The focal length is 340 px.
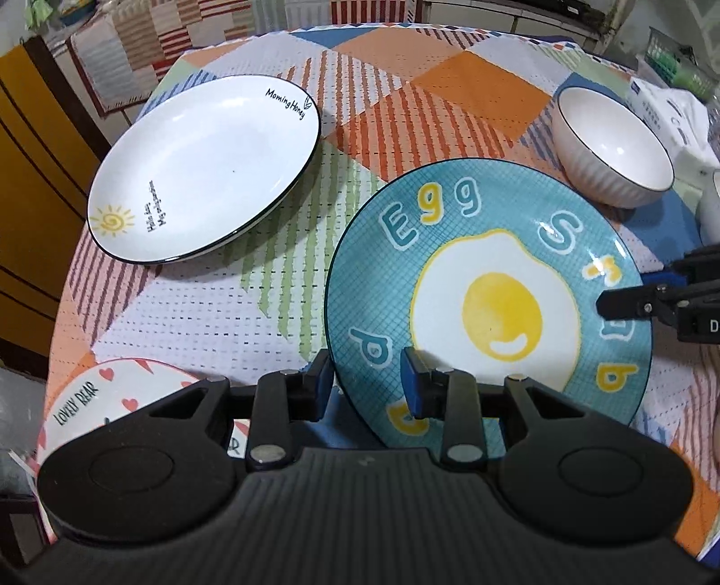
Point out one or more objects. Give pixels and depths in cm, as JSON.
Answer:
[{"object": "egg plate", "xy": [495, 293], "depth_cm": 19.2}, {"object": "white sun plate", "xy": [203, 171], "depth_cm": 24.3}, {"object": "desk", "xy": [450, 90], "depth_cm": 29.5}, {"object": "heart plate", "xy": [113, 396], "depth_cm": 15.2}]

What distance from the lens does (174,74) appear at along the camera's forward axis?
343 mm

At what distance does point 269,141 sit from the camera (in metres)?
0.25

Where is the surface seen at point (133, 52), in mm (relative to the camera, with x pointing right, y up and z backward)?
(-893, 875, -838)

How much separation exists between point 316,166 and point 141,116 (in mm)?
259

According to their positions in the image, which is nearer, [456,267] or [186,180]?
[456,267]

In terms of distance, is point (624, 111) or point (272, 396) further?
point (624, 111)

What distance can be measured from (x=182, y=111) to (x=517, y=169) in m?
0.30

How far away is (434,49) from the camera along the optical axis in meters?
0.34

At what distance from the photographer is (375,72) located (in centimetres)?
31.0

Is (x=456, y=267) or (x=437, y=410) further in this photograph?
(x=456, y=267)

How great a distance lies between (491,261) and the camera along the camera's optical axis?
201mm

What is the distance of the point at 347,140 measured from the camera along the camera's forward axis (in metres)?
0.26

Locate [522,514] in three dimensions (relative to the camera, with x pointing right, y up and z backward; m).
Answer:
(0.026, -0.039, -0.041)

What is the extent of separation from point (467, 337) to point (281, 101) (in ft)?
0.79

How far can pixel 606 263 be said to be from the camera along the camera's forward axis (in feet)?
0.60

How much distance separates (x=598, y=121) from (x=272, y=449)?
0.34 m

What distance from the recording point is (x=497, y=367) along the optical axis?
0.17 metres
